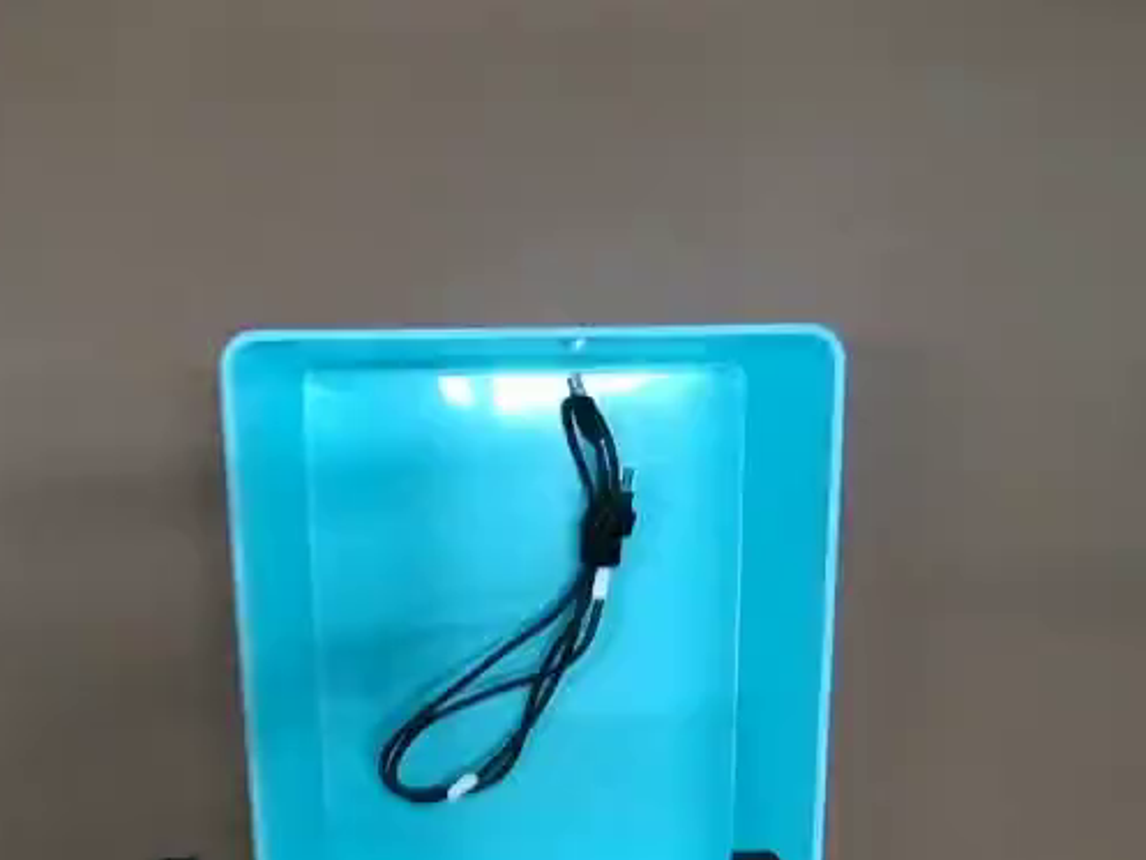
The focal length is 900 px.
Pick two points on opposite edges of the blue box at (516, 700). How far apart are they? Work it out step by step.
Actual span ≈ 24.2 cm
Edge pixels: (246, 703), (827, 697)
Span in the image = √((827 − 246)² + (703 − 697)²) = 581 px
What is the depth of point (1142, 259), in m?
0.445
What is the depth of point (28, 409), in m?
0.437
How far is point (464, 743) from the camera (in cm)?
47.2
